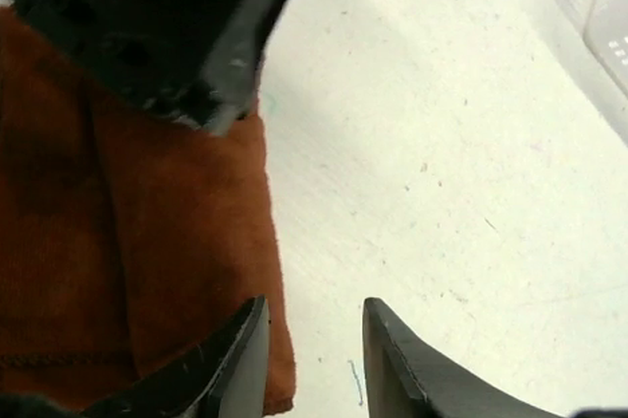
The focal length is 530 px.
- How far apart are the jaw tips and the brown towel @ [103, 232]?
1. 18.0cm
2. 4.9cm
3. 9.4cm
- 3.
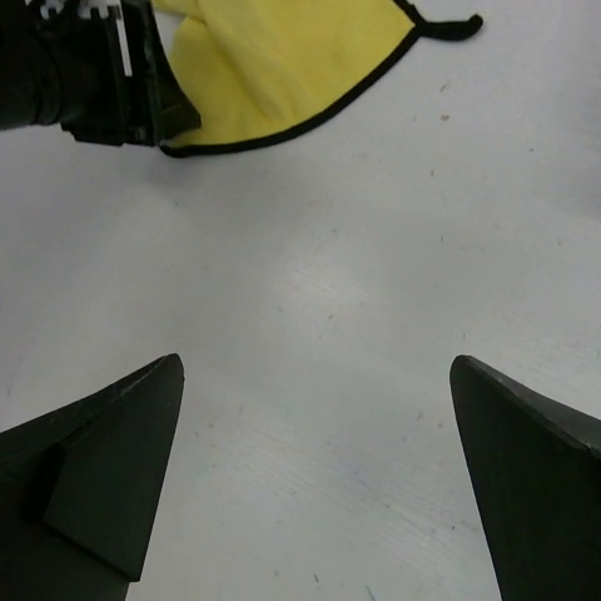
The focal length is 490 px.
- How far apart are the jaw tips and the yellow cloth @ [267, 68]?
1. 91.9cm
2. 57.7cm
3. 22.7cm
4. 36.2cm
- 4.
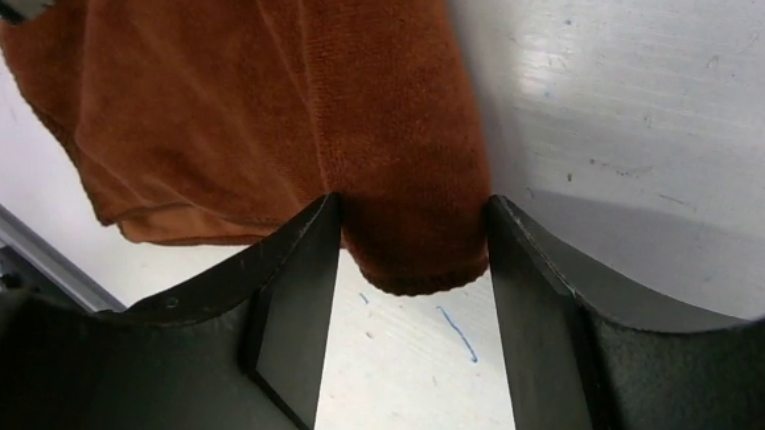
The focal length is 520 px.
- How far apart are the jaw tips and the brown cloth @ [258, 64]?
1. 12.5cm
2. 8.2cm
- 2.
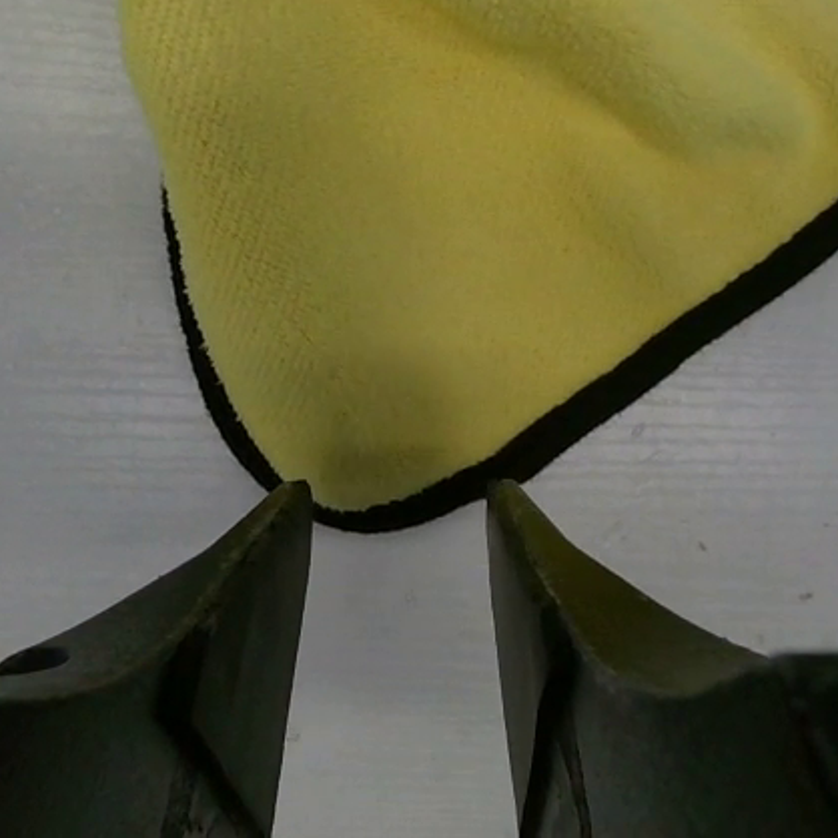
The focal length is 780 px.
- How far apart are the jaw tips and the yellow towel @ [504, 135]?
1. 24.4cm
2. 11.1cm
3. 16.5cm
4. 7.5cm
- 4.
